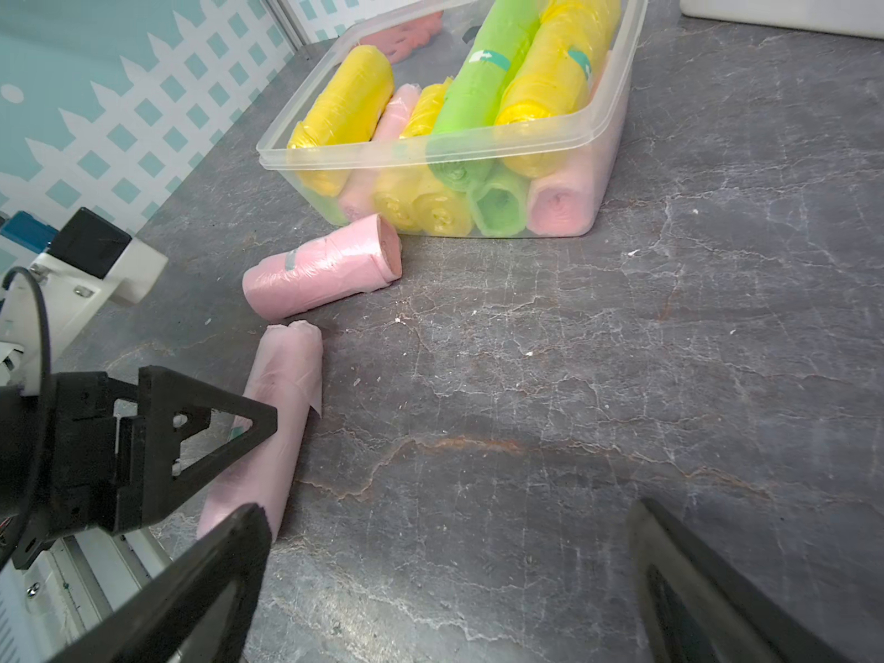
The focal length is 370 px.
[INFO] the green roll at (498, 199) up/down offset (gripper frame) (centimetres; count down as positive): -4
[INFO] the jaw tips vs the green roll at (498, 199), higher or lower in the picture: lower
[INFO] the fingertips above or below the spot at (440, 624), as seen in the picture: above
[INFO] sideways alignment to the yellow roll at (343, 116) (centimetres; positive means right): -9
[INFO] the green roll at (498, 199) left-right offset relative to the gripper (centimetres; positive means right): 4
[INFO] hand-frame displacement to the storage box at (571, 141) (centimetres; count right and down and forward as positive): [7, -8, 15]
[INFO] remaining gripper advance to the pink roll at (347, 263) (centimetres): 22
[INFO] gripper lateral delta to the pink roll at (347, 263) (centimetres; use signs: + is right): -8
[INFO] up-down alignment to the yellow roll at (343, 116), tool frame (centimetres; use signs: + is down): -9
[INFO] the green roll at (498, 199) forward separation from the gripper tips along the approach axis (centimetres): 21
